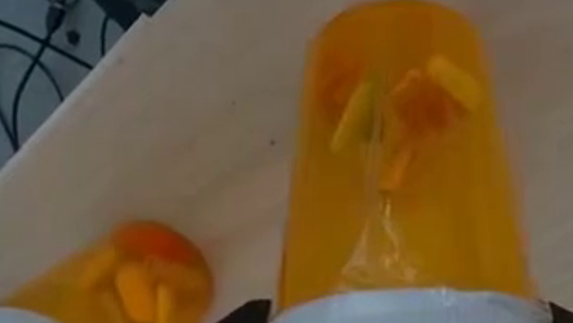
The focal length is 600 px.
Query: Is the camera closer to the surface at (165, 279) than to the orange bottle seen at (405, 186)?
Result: no
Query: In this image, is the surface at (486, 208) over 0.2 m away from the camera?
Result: no
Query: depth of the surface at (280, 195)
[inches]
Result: I'd say 6.4 in.
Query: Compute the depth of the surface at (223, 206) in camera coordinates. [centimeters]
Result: The depth is 16.8 cm.
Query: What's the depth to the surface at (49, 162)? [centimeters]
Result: Approximately 17.6 cm.
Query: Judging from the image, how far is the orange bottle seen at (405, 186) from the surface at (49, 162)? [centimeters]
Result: It comes to 11.9 cm.
